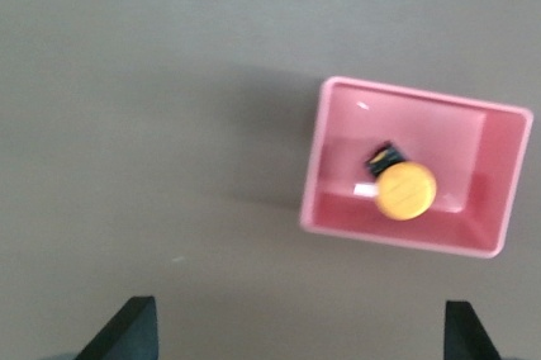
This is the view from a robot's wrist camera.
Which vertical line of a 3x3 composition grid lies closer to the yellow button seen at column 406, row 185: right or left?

right

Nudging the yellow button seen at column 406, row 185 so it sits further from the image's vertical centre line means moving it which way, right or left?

right

